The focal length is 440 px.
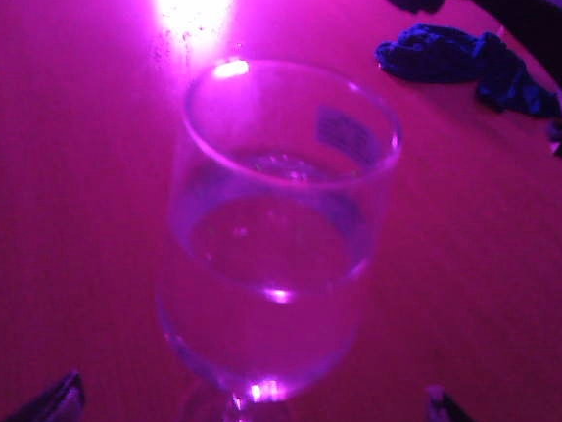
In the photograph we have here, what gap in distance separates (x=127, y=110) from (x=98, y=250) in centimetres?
18.9

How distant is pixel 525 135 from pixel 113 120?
1.622ft

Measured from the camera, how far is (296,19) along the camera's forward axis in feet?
2.332

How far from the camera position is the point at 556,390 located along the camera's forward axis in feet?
1.039

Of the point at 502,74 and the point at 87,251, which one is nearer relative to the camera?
the point at 87,251

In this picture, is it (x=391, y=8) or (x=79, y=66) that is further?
(x=391, y=8)

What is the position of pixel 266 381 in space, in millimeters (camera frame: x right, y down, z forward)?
(-5, 56, 146)

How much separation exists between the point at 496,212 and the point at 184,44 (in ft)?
1.430

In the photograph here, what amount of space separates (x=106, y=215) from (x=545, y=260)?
15.56 inches

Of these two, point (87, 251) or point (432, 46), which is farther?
point (432, 46)

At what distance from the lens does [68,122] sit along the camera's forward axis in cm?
44.7

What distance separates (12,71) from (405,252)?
1.486 ft

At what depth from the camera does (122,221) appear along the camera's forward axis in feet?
1.211

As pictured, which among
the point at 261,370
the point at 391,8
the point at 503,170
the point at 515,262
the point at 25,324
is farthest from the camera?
the point at 391,8

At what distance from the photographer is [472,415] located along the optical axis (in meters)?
0.295

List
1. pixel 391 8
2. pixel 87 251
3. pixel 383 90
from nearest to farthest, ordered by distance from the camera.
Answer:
pixel 87 251 → pixel 383 90 → pixel 391 8

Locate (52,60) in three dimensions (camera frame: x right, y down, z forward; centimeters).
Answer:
(-26.0, -17.2, 52.1)

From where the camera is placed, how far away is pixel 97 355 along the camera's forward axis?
0.948ft

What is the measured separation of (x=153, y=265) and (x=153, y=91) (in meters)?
0.244

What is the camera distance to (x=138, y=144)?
440 millimetres

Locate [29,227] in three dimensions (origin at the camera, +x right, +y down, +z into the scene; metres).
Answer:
(-0.194, 0.013, 0.352)

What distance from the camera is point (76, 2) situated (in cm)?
63.0

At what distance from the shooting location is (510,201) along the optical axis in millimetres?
465
